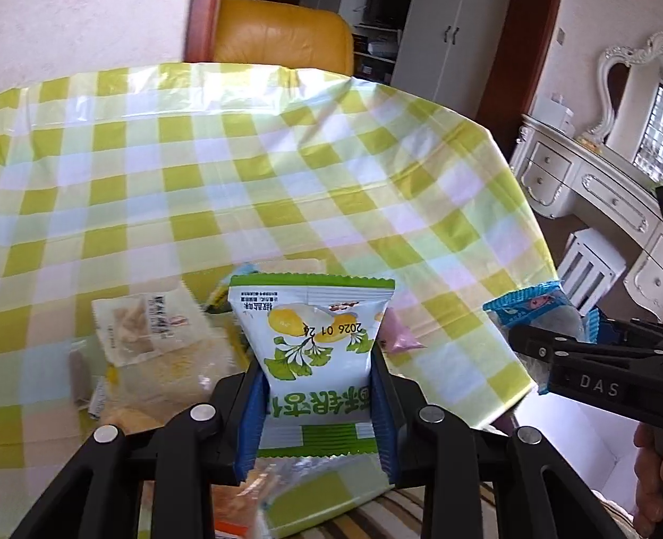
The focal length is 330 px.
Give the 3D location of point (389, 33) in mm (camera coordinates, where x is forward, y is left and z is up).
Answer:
(2344, -541, 2098)

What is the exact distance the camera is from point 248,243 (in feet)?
1.195

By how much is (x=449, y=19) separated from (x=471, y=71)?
43.1 cm

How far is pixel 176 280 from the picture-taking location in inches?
11.69

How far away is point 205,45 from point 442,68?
1759 mm

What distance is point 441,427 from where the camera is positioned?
0.237 feet

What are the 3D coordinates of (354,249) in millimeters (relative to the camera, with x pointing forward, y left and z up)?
(399, -28, 25)

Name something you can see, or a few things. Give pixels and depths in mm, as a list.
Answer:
- blue seed packet [538, 311]: 191 mm
- pink packet [400, 340]: 270 mm
- green-and-white snack packet [312, 354]: 100 mm

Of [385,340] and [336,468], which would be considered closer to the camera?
[336,468]

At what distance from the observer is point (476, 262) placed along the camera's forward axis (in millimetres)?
427

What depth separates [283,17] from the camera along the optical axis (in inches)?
43.50

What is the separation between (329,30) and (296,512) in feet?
5.470

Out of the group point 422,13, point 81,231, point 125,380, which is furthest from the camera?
point 422,13

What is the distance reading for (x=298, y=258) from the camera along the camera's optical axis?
1.188ft

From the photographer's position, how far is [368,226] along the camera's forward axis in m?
0.439

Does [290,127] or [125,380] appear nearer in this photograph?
[125,380]

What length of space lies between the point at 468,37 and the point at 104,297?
7.277 ft

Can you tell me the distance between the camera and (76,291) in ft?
0.827
